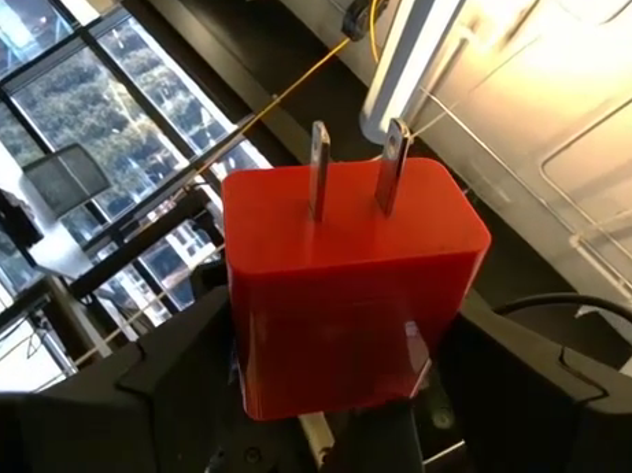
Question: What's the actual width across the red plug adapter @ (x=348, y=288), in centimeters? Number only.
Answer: 4.5

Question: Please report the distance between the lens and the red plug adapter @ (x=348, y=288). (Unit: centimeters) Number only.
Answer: 7.7

